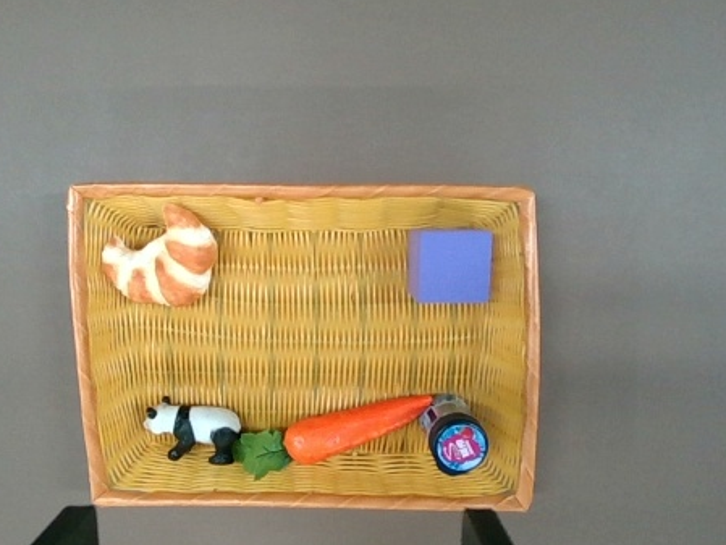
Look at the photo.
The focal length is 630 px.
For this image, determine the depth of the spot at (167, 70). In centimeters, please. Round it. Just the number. 58
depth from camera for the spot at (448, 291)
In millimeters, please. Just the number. 538
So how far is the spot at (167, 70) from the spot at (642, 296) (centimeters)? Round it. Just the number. 50
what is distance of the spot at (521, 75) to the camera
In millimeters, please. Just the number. 596
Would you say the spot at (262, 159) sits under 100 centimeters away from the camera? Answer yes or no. Yes.
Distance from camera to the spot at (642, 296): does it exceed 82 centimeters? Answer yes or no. No.
